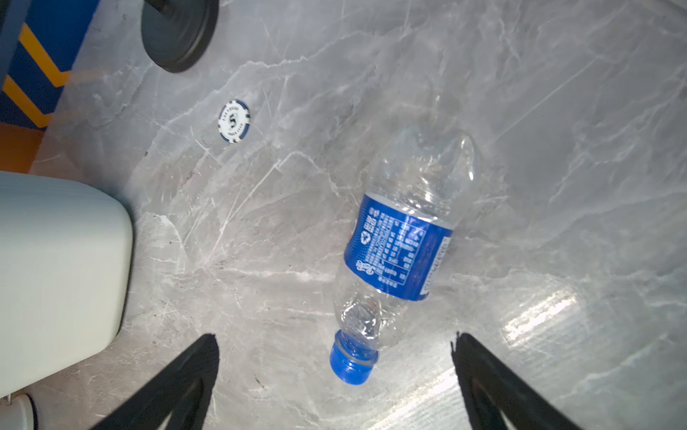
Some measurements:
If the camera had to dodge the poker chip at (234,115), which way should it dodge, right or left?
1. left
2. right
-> 2. right
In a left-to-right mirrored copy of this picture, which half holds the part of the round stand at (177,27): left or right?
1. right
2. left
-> 1. right
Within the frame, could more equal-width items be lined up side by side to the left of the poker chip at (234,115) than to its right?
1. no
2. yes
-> 1. no
